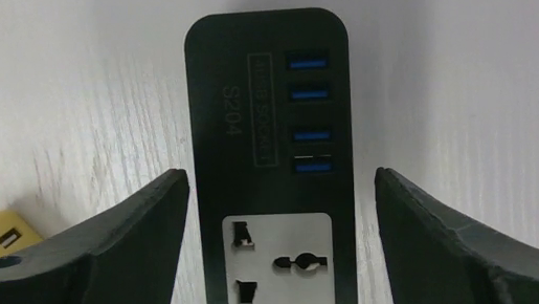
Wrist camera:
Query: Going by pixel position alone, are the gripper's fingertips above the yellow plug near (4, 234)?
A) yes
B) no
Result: A
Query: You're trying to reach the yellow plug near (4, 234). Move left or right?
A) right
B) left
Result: B
